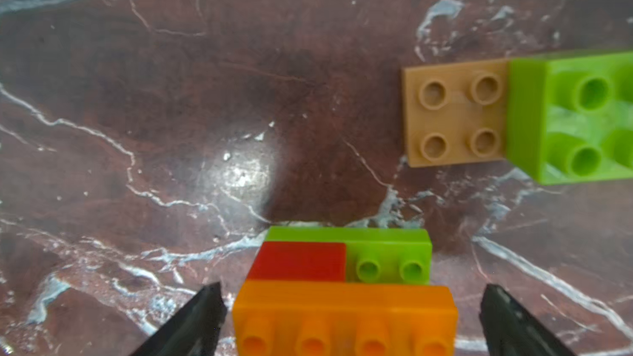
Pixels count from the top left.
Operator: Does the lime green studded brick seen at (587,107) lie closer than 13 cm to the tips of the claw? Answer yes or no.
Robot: yes
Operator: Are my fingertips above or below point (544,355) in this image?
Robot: above
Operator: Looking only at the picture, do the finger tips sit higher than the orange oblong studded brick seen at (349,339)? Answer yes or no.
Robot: yes
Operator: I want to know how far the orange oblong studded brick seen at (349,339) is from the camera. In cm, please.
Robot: roughly 8.1 cm
